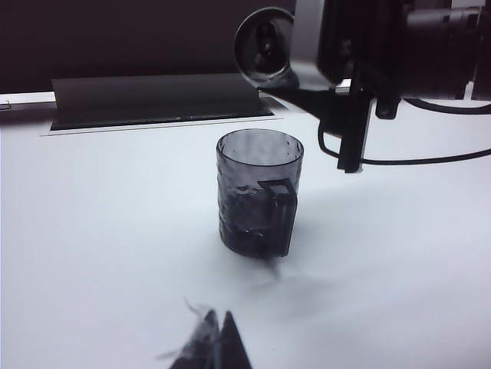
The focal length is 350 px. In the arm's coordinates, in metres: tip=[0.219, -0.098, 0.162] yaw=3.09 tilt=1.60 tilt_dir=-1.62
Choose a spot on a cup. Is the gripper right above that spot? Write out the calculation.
Cup: pixel (246, 230)
Going straight down, the gripper lands: below the image
Gap right in the image ≈ 0.002 m
Gap up in the image ≈ 0.186 m
Image right, in the arm's axes = (cos(yaw), sin(yaw)) = (cos(3.09), sin(3.09)) = (-0.999, 0.052)
Image up, in the arm's axes = (-sin(yaw), cos(yaw)) = (-0.052, -0.999)
Move = gap right · image right + gap up · image up = 0.002 · (-0.999, 0.052) + 0.186 · (-0.052, -0.999) = (-0.012, -0.186) m
Goal = tip + move = (0.219, -0.098) + (-0.012, -0.186) = (0.207, -0.284) m
Length of the move = √((-0.012)² + (-0.186)²) = 0.186 m
Lined up (within 0.02 m)? 0.186 ≥ 0.02, so no
